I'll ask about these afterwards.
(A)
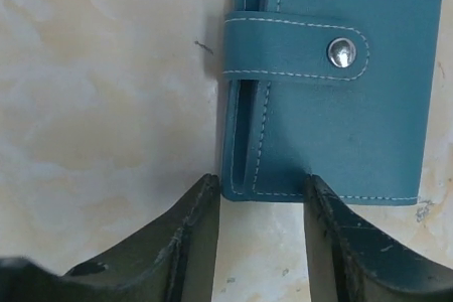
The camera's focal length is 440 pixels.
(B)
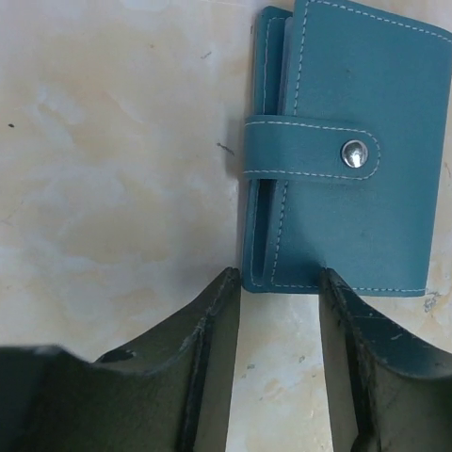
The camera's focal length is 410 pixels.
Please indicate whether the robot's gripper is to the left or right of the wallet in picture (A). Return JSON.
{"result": "left"}
